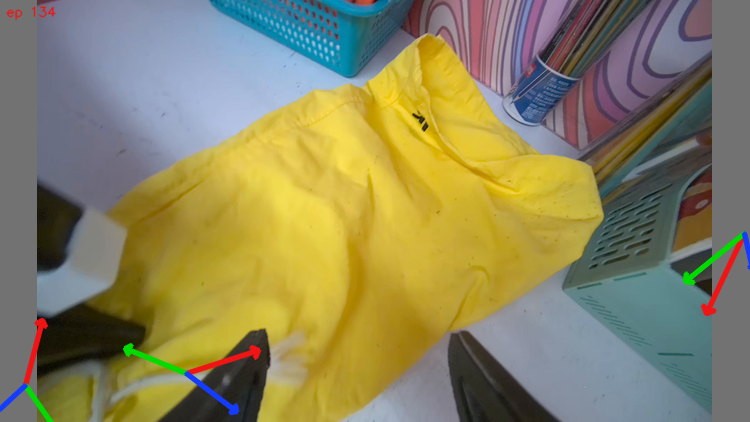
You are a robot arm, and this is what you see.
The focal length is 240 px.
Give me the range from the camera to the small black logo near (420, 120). 30.4 centimetres.
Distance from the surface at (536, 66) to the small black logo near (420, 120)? 18.1 centimetres.
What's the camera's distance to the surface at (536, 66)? 32.3 centimetres.
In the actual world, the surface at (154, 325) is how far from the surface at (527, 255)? 33.3 centimetres.
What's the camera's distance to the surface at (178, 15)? 37.8 centimetres.
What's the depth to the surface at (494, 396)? 6.4 centimetres.
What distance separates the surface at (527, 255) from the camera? 23.1 centimetres.
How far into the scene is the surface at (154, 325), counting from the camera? 18.8 centimetres.
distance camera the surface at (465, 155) 30.6 centimetres.
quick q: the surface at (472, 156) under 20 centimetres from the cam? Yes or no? No.
